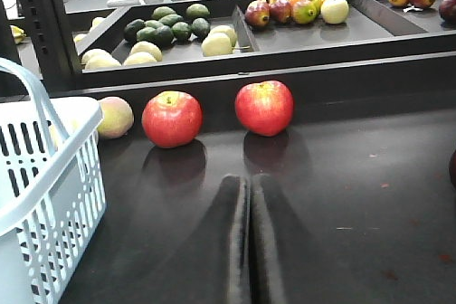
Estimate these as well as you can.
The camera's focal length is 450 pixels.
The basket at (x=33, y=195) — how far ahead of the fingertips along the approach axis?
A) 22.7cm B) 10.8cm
A
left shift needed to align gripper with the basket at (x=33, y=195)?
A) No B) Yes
B
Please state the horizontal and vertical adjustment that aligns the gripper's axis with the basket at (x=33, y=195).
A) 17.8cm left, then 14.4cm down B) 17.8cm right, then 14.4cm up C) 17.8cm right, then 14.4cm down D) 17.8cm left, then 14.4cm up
A
